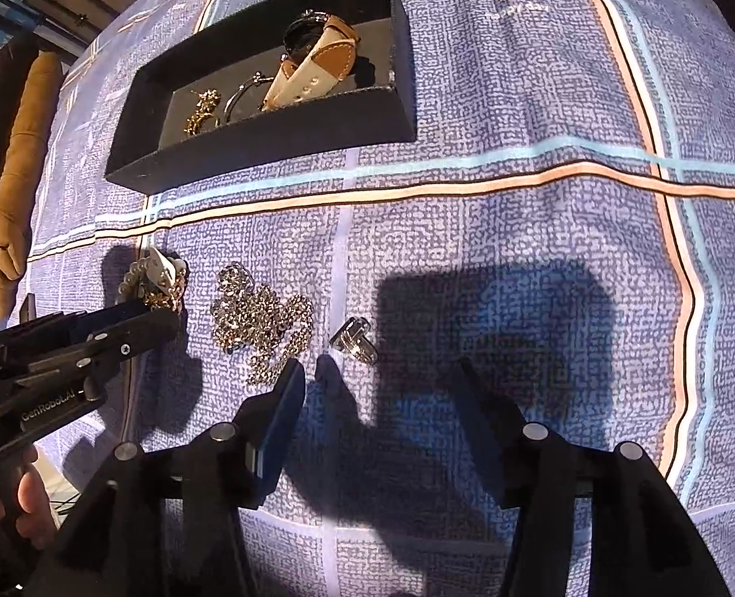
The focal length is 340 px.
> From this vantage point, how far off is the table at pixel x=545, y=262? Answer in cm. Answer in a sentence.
The estimated depth of the table at pixel x=545, y=262 from the camera is 12.2cm.
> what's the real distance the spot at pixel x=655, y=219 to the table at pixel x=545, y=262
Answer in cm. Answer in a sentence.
The straight-line distance between the spot at pixel x=655, y=219 and the table at pixel x=545, y=262 is 5.8cm.
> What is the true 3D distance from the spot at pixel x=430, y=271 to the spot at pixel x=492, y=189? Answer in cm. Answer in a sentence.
The vector from the spot at pixel x=430, y=271 to the spot at pixel x=492, y=189 has a length of 4.6cm.
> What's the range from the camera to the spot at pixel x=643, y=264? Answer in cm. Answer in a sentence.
In this image, the depth of the spot at pixel x=643, y=264 is roughly 10.2cm.
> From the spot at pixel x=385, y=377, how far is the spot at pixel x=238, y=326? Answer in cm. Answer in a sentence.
The vector from the spot at pixel x=385, y=377 to the spot at pixel x=238, y=326 has a length of 7.9cm.
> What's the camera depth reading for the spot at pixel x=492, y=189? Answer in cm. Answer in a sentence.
Seen from the camera, the spot at pixel x=492, y=189 lies at a depth of 13.9cm.
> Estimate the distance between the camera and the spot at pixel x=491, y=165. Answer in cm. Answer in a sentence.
The distance from the camera to the spot at pixel x=491, y=165 is 14.0cm.
